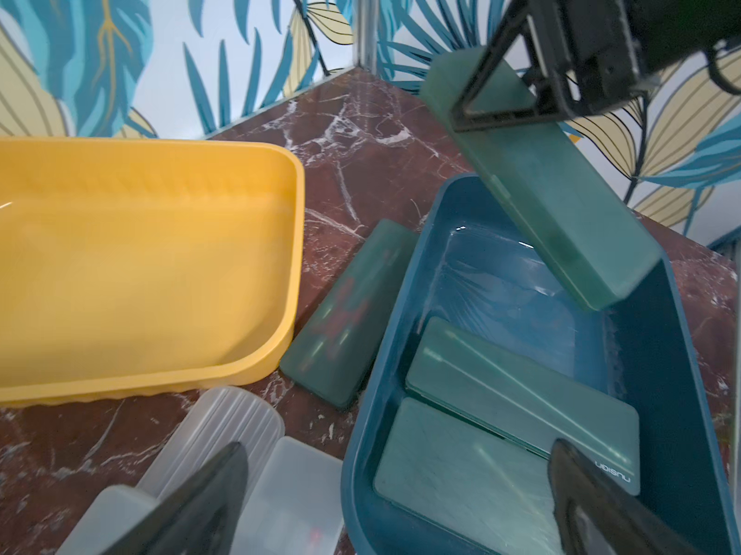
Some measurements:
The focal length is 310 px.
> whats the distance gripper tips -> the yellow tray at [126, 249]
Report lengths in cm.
38.2
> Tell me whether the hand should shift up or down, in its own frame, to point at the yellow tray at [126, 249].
down
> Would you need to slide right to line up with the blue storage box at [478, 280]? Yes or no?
Yes.
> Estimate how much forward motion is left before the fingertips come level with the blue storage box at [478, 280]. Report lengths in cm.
26.2
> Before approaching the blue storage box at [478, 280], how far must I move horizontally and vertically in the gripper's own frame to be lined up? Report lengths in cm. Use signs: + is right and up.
9.8, -8.2
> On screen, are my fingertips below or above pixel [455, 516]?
Above.
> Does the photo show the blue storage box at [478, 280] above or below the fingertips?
Above.
